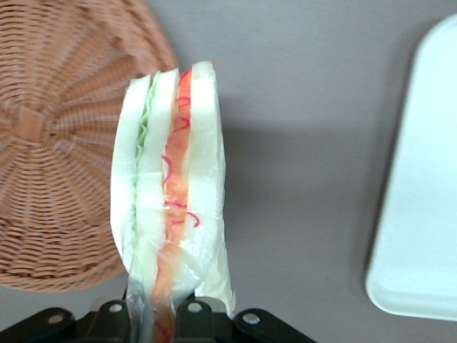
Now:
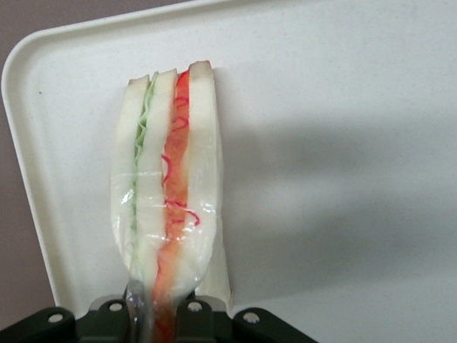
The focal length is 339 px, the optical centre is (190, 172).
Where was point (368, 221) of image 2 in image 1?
out of view
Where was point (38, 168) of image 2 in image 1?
[408, 113]
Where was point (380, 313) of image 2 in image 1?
out of view
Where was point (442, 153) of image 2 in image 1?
out of view
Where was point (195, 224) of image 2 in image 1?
moved
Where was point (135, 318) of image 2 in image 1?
on the gripper
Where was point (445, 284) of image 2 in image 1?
out of view
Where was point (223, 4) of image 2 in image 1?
out of view
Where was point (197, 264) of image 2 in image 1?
moved
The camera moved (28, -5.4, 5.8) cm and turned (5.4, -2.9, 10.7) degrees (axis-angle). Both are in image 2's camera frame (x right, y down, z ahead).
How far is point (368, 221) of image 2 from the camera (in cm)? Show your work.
In image 1: out of view, so can't triangulate
Depth by eye ≈ 20.3 cm
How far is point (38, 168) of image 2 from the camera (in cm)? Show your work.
In image 1: (408, 113)
Lens distortion: small
Corrected for the turn = (408, 113) rotated by (-5.4, 2.9, -10.7) degrees = (417, 102)
Parallax in x = 417 − 38 = 379 px
Pixels from centre = 417 − 190 = 227 px
Depth = (focal length × move right − pixels from centre × move ahead) ÷ parallax = (339 × 28 − 227 × 5.8) ÷ 379 = (9492 − 1316.6) ÷ 379 = 8175.4 ÷ 379 = 21.6 cm
